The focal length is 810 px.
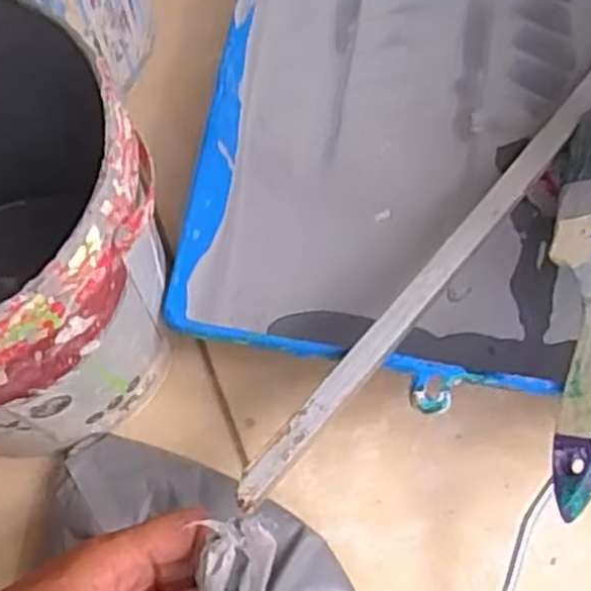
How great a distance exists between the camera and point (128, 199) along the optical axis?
332mm

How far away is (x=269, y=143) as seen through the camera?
512 millimetres

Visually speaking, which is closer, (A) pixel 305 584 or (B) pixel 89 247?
(B) pixel 89 247

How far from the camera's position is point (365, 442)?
0.469 metres

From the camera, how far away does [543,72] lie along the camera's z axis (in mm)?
531

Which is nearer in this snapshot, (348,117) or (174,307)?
(174,307)

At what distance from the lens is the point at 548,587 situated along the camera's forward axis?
17.31 inches

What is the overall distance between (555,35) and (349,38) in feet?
0.424

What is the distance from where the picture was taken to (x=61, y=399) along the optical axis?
0.388 metres

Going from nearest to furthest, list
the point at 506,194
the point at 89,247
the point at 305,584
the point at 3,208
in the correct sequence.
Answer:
the point at 89,247, the point at 305,584, the point at 506,194, the point at 3,208

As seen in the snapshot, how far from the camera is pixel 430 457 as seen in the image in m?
0.468

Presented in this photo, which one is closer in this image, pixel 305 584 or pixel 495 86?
pixel 305 584

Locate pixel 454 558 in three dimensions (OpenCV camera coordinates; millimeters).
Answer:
(89, 148, 447)

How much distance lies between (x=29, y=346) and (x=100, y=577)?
0.094 m

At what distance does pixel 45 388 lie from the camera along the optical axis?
1.197 ft

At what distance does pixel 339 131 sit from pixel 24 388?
26.3cm

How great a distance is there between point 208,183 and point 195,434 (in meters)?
0.148

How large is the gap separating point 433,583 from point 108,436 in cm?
20.1

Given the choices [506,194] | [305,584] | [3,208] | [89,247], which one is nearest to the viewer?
[89,247]

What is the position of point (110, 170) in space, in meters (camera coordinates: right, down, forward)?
(-0.072, -0.048, 0.318)

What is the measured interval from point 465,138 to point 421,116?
31 millimetres

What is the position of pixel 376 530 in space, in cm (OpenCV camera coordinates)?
(4.6, 13.4, 45.2)

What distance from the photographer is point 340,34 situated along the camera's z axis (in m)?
0.544
